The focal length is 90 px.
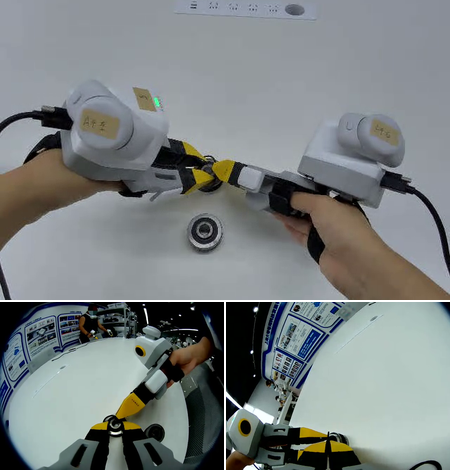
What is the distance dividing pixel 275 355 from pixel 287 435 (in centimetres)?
319.7

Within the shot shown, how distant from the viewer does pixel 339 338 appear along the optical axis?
578 millimetres

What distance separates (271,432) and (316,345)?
2.428 m

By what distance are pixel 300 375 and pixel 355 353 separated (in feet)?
10.511

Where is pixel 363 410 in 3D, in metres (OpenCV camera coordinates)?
(0.039, 0.036, 0.137)

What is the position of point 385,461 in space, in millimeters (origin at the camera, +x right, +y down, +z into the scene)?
(54, 76, 67)

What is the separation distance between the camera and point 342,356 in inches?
13.26

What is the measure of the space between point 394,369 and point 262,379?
4874mm

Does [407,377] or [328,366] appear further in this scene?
[328,366]

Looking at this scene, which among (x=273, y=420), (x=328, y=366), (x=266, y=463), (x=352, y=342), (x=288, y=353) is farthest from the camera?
(x=273, y=420)

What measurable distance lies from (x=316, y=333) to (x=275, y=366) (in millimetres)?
2057

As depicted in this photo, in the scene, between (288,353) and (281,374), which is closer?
(288,353)

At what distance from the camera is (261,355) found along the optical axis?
242.3cm

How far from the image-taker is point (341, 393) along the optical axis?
8.40 inches

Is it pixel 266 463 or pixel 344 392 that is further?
pixel 344 392

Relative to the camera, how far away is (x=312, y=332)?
191.4 cm

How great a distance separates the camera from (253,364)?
2588 millimetres

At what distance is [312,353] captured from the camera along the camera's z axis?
242.7 centimetres

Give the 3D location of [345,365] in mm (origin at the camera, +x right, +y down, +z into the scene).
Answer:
(22, -60, 275)

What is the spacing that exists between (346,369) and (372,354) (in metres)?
0.083

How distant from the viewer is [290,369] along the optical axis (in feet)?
9.586

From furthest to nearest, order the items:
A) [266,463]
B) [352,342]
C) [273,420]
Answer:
[273,420] → [352,342] → [266,463]

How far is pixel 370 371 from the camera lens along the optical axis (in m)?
0.170
